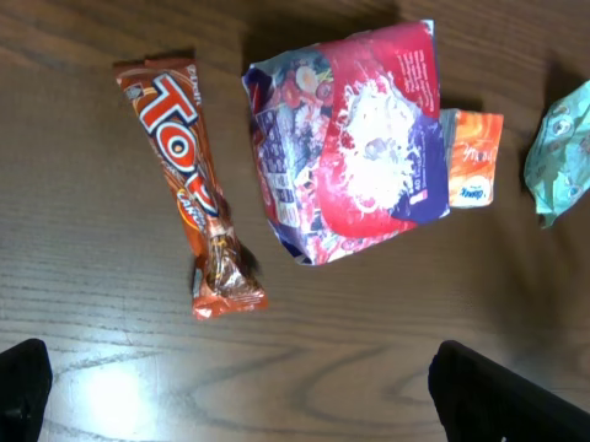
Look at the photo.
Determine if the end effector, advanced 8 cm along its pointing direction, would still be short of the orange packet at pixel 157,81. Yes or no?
yes
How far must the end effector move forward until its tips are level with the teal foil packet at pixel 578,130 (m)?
0.264 m
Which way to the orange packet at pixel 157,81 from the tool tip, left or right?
left
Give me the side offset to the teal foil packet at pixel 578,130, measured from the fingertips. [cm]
right 28.6 cm
